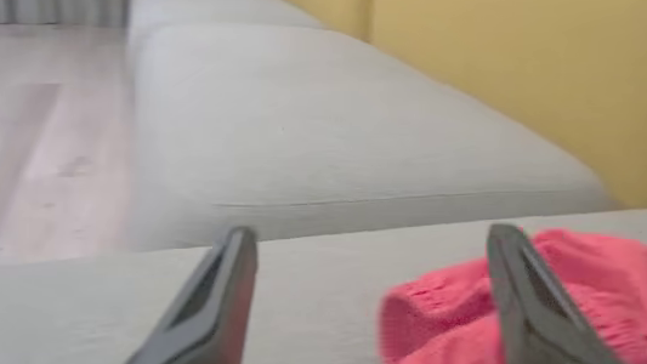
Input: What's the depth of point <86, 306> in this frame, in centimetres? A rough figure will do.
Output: Its depth is about 33 centimetres.
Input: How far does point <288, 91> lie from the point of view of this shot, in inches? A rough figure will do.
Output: 34 inches or so.
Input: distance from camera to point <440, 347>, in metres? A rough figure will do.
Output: The camera is 0.22 metres from point <440, 347>.
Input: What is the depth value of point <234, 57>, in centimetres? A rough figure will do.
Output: About 108 centimetres.
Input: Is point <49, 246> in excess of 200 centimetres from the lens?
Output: no
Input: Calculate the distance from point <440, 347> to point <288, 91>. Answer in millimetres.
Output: Roughly 686 millimetres in a straight line.
